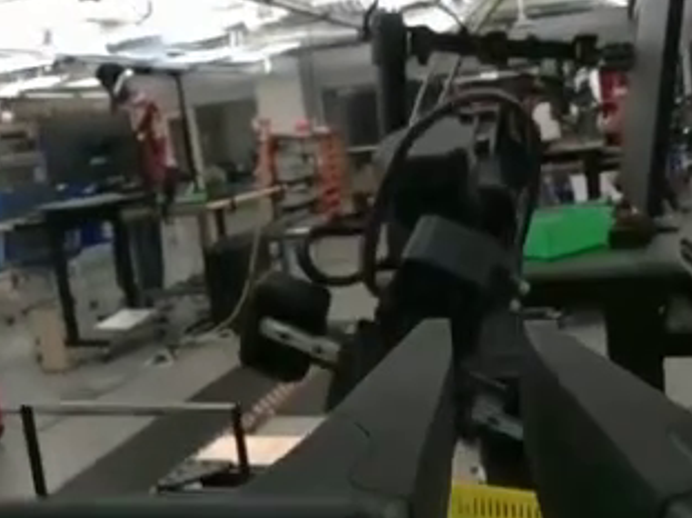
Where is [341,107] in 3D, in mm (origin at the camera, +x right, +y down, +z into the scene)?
(-20, -1028, 4878)

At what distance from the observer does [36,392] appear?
3870 millimetres

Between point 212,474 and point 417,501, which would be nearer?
point 417,501

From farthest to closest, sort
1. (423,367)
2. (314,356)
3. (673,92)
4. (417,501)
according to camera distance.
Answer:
(673,92), (314,356), (423,367), (417,501)

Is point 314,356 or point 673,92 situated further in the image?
point 673,92

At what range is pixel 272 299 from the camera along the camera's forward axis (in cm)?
38.6

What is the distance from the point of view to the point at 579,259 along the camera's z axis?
1067 millimetres

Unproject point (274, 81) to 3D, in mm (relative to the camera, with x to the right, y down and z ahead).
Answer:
(-474, -1219, 4947)

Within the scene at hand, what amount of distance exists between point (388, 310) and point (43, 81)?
5342mm

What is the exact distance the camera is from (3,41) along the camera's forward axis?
4976 mm

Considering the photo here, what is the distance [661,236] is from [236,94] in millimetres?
4220

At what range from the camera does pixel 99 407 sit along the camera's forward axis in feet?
11.461

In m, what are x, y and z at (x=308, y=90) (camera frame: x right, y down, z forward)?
(-0.246, -1.152, 4.905)

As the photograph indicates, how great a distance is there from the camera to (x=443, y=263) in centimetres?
36.6

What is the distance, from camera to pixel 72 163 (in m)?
4.557

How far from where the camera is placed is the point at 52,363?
4.312m

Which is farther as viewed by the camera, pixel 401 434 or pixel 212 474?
pixel 212 474

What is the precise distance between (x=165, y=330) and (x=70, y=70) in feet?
6.477

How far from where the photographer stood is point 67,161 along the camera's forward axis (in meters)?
4.550

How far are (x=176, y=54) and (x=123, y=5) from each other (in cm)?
45.5

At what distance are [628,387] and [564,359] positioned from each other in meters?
0.012

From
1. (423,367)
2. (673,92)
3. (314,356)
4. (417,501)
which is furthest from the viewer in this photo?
(673,92)
